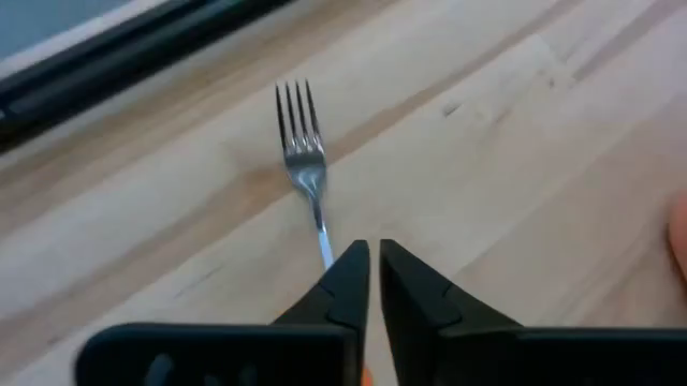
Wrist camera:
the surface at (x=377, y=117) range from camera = 0.197 m
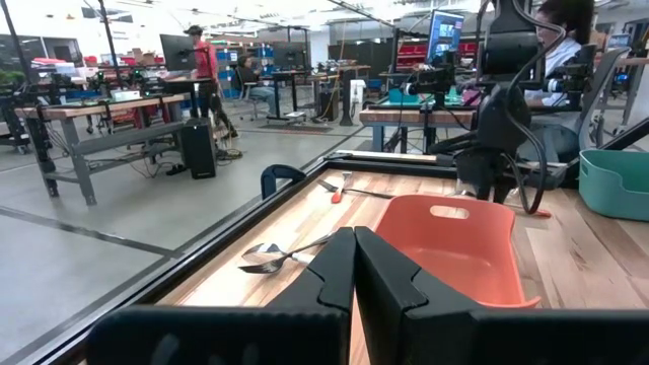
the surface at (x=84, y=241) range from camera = 2.335 m
